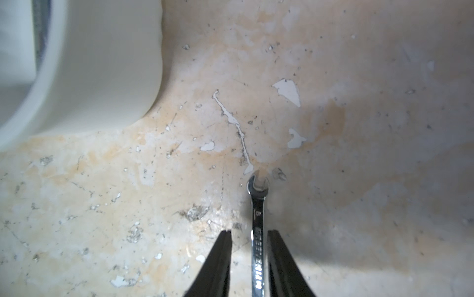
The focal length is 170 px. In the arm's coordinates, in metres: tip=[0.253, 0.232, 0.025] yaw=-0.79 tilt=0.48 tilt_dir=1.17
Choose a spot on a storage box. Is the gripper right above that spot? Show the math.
Storage box: at (103, 64)
Going straight down, the gripper lands at: (244, 227)
Offset right in the picture ≈ -0.047 m
Offset up in the picture ≈ 0.080 m
Picture right, in the arm's axes = (cos(yaw), sin(yaw)) = (cos(-0.79), sin(-0.79)) = (0.704, -0.710)
Picture up, in the arm's axes = (-sin(yaw), cos(yaw)) = (0.710, 0.704)
Move = offset right * picture right + offset up * picture up = -0.047 * (0.704, -0.710) + 0.080 * (0.710, 0.704) = (0.024, 0.090) m
Target = tip + move = (0.253, 0.232) + (0.024, 0.090) = (0.277, 0.322) m
Length of the move = sqrt(0.024^2 + 0.090^2) = 0.093 m
Lined up (within 0.02 m)? 0.093 >= 0.02, so no
